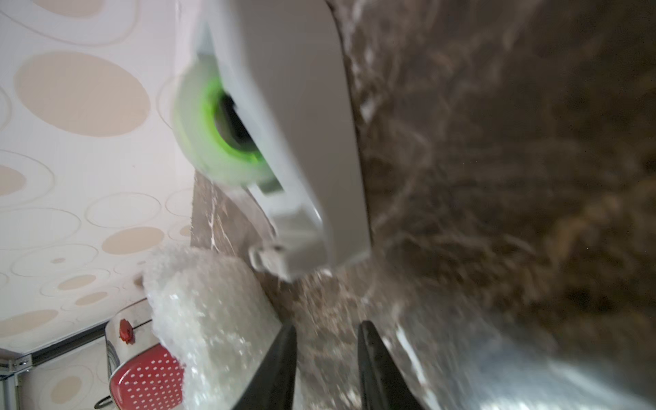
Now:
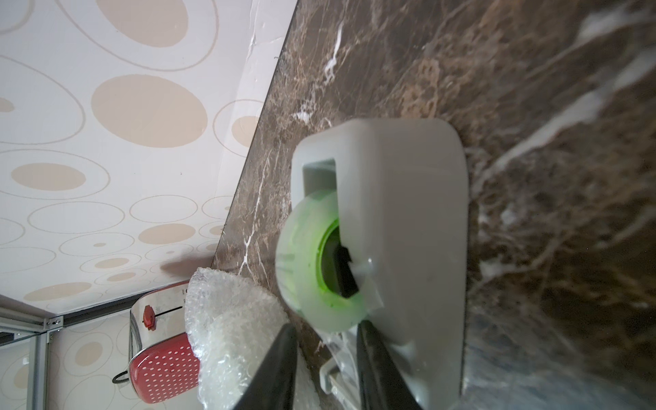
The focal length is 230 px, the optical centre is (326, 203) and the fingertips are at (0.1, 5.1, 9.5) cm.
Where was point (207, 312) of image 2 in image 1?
[168, 277]
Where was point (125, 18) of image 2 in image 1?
out of view
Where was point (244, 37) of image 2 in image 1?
[169, 6]
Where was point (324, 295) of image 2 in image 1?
[227, 152]
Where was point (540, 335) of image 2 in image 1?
[405, 145]
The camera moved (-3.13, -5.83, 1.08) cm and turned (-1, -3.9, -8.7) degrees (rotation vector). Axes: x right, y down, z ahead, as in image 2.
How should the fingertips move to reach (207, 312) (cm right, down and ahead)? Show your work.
Match in image 1: (168, 277)
Lens distortion: small
Corrected for the turn = (168, 277) rotated by (1, 3.9, 8.7) degrees = (182, 247)
Disparity in y = 247 - 312 = -65 px
Pixels from centre = 247 - 203 = 44 px
Depth = (focal length * move down - pixels from centre * move ahead) / disparity = (230 * (-5.83) - 44 * 1.08) / (-65) = (-1340.9 - 47.52) / (-65) = -1388.42 / (-65) = 21.4 cm
Right of the camera ≈ -11.1 cm
Down from the camera ≈ 9.5 cm
From the fingertips = (right, down, depth) - fingertips = (-11.1, 9.5, 21.4) - (0.1, 5.1, 9.5) = (-11.2, 4.4, 11.9) cm
Between the fingers? no
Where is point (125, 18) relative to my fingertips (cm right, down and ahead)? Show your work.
Match in image 1: out of view, so can't triangulate
Depth ≈ 18.2 cm
Right of the camera ≈ -16.0 cm
Down from the camera ≈ -13.7 cm
From the fingertips = (right, down, depth) - fingertips = (-16.0, -13.7, 18.2) - (0.1, 5.1, 9.5) = (-16.1, -18.8, 8.7) cm
Between the fingers? no
